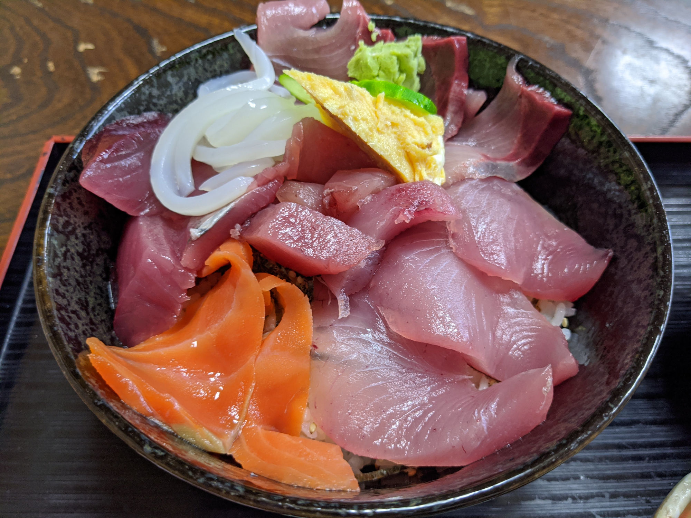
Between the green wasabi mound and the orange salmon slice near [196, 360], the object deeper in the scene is the green wasabi mound.
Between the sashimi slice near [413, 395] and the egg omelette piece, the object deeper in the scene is the egg omelette piece.
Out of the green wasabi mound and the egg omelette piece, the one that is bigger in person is the egg omelette piece.
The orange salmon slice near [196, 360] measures 4.2 centimeters across.
